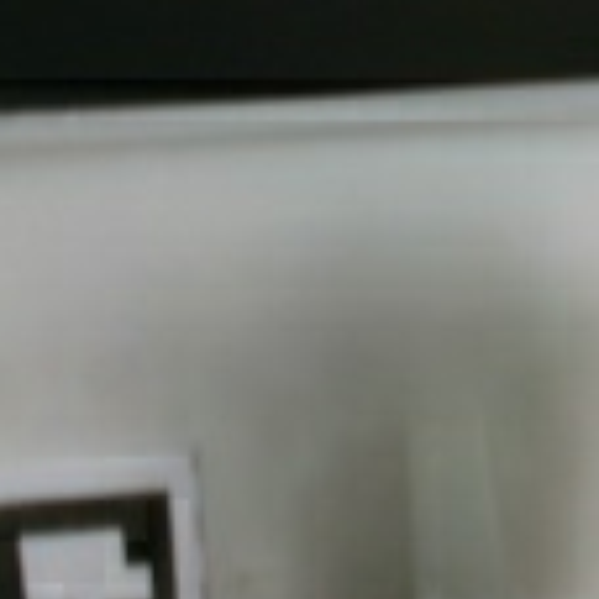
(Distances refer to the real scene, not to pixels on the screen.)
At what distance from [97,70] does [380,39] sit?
0.052m

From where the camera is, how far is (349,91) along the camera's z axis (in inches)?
6.03

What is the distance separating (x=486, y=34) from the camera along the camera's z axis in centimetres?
14.7

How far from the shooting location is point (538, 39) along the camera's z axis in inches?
5.75

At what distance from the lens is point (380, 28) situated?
149mm

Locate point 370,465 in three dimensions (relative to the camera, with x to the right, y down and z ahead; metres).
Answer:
(0.010, 0.013, 0.113)

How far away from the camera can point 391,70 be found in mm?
151

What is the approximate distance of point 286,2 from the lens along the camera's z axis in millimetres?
151

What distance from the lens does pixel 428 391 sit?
110 millimetres

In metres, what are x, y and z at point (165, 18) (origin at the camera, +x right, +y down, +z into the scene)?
(-0.024, -0.029, 0.154)

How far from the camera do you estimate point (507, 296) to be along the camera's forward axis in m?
0.107

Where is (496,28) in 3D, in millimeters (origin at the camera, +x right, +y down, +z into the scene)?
(35, -28, 147)

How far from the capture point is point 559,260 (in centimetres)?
10.5
